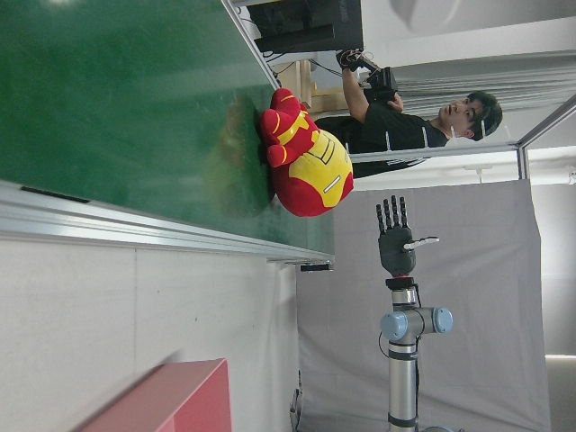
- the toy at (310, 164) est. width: 10 cm.
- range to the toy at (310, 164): 58 cm.
